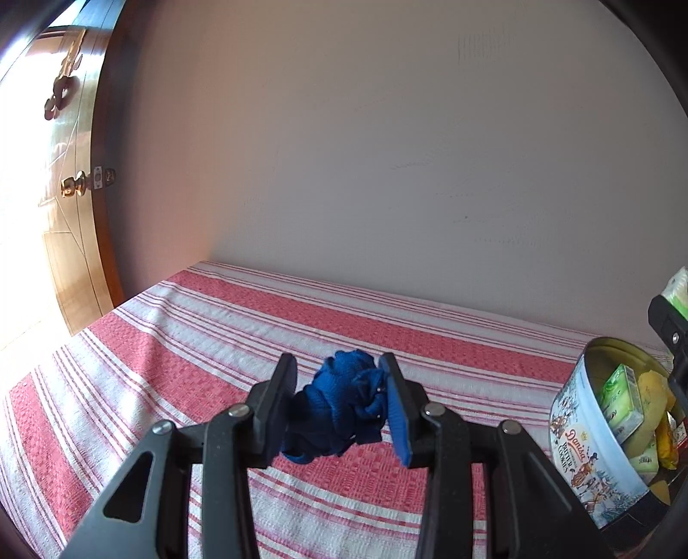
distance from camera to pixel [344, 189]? 37.6 centimetres
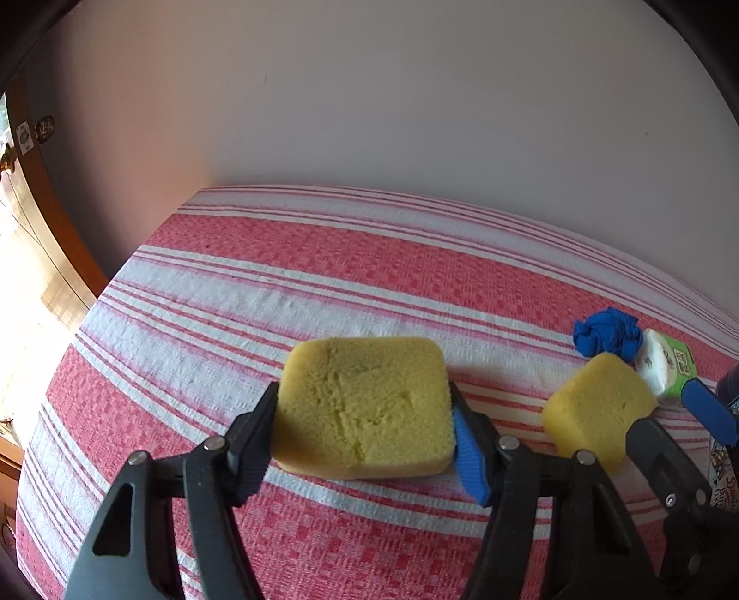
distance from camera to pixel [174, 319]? 14.8 centimetres
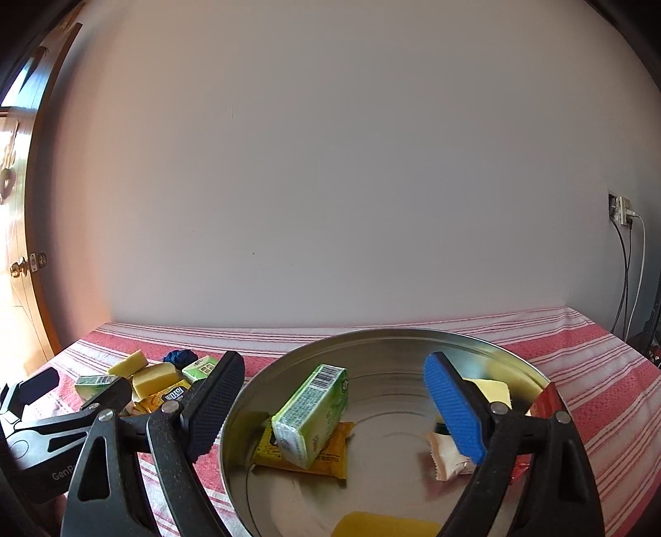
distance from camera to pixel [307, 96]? 33.3 centimetres
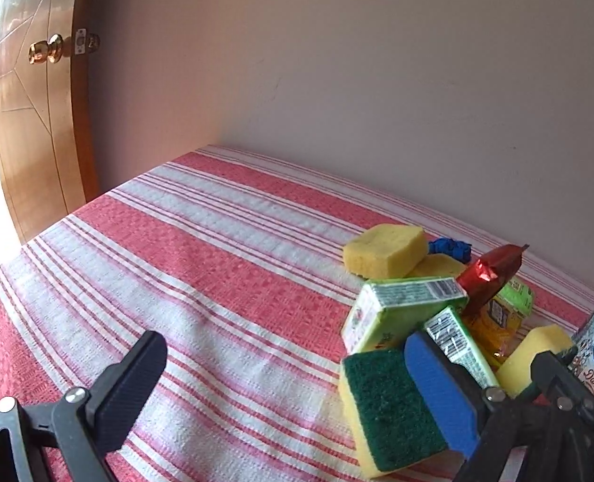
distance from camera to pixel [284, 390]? 14.1 centimetres
